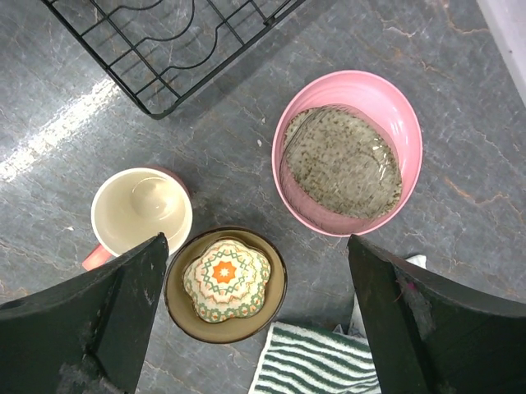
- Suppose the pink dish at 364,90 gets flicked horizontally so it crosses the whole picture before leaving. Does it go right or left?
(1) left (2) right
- (1)
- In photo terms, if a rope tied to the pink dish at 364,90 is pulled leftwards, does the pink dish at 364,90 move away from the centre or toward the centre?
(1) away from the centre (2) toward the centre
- (2)
